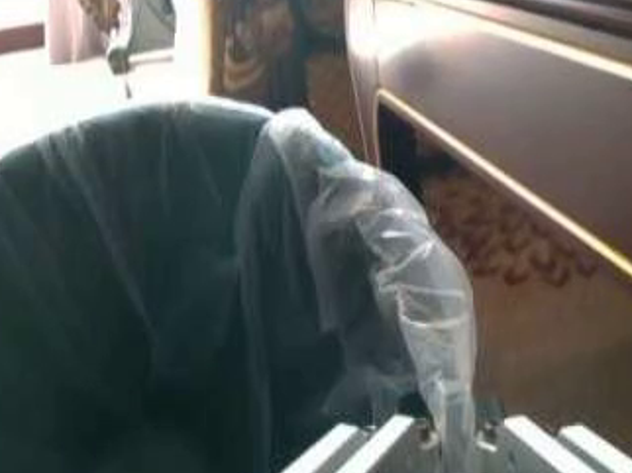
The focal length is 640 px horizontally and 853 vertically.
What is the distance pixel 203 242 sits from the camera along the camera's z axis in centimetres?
25.0

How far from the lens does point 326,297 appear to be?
23.5 cm

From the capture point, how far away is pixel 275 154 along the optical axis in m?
0.240

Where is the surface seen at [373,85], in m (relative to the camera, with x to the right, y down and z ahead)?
(0.073, -0.139, 0.778)

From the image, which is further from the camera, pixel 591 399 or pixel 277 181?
pixel 591 399

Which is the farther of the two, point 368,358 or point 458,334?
point 368,358

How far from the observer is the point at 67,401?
0.824 ft

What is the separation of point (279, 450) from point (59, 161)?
0.368 ft

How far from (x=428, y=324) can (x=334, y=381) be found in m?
0.049

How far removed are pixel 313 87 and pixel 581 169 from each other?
895 millimetres

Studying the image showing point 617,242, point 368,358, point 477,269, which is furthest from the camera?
point 477,269

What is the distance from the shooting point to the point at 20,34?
344.5cm

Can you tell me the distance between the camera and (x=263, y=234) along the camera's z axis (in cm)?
24.3

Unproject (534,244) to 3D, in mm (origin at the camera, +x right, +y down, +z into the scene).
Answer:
(396, 11, 1114)

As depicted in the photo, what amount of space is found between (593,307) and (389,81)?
44.6 centimetres

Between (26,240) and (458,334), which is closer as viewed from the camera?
(458,334)

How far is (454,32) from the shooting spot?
54.8 cm

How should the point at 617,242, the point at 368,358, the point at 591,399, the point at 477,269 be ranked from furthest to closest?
the point at 477,269 → the point at 591,399 → the point at 617,242 → the point at 368,358

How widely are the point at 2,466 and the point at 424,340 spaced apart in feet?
0.496

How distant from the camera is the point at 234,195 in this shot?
248 mm

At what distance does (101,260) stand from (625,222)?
29.0 cm

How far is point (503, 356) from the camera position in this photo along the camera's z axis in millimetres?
875

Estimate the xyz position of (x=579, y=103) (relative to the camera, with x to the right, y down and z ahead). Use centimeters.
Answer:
(17.1, -6.5, 39.2)
